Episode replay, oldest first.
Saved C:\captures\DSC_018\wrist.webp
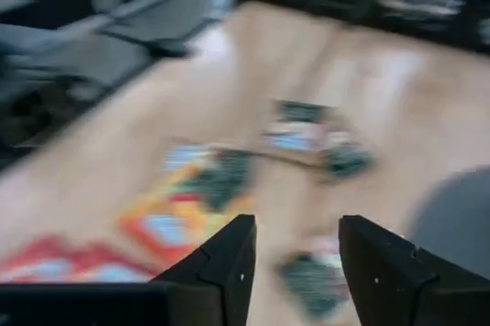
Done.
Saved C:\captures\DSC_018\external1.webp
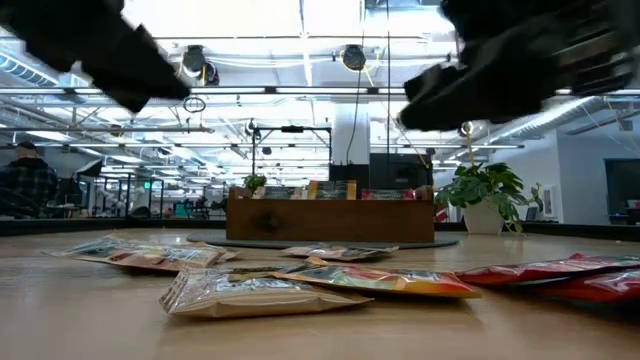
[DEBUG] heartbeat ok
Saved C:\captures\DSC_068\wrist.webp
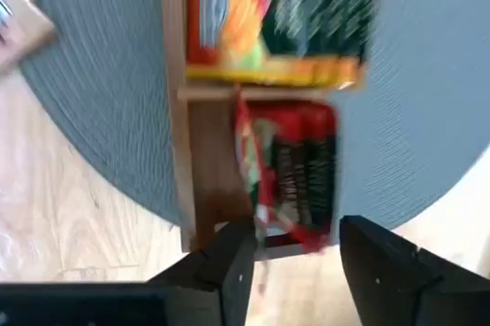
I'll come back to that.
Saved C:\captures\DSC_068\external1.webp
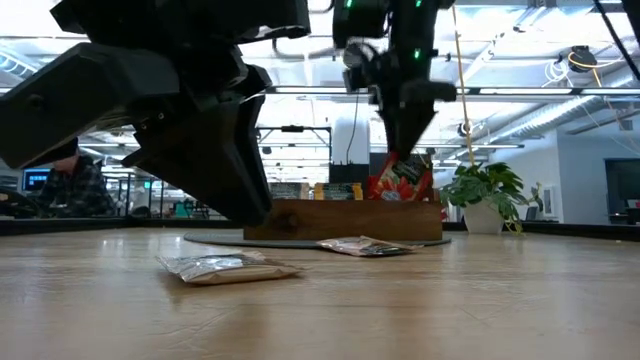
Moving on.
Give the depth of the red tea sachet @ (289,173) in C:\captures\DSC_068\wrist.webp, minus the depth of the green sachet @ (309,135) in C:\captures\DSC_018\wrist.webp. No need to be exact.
-161 mm
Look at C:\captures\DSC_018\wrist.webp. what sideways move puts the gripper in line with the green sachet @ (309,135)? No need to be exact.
29 mm to the right
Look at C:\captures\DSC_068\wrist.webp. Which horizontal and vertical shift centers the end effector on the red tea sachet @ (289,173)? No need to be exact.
1 mm to the left; 8 mm up
